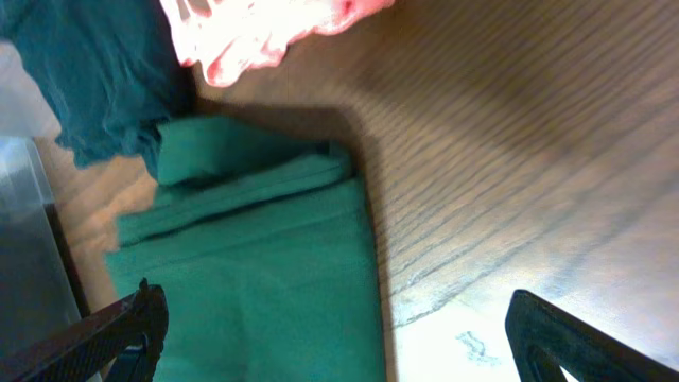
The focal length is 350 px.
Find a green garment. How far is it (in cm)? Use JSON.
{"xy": [250, 239], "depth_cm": 15.6}
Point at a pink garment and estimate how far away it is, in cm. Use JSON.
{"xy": [234, 38], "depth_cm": 17.0}
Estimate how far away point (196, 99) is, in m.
0.237
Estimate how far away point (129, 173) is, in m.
0.278
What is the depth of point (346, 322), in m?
0.173
